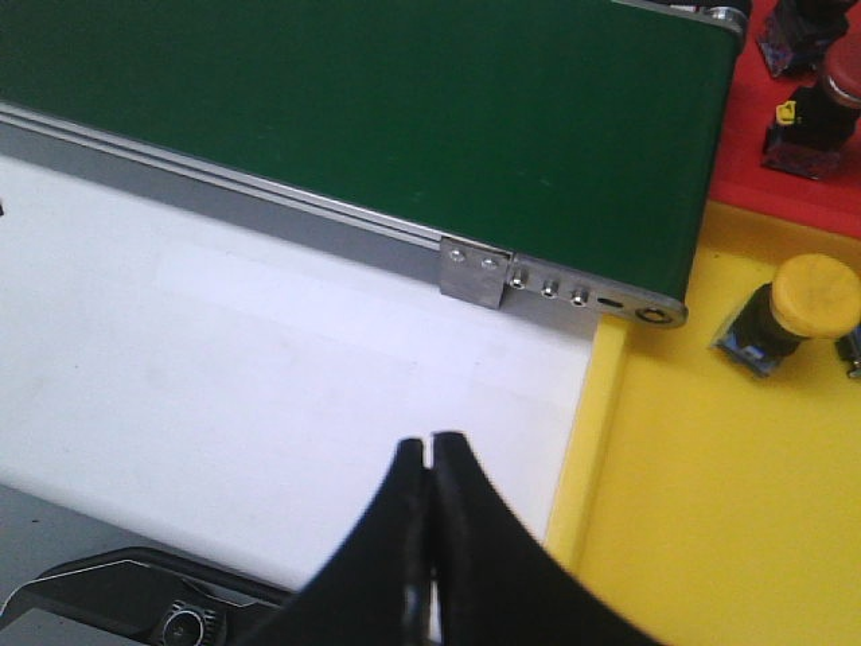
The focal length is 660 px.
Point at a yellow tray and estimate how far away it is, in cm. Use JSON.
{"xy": [706, 512], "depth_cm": 32.3}
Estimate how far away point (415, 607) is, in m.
0.067
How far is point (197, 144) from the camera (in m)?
0.317
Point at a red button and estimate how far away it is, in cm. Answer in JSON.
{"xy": [844, 54], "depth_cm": 32.2}
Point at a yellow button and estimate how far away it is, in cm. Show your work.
Location: (814, 288)
Edge pixels: (815, 253), (815, 337)
Size in the image = 337 − 253 = 84 px
Actual size ≈ 3.7 cm
Distance from the camera = focal length × actual size / size in the image = 660 × 3.7 / 84 = 29.1 cm
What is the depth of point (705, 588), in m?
0.311
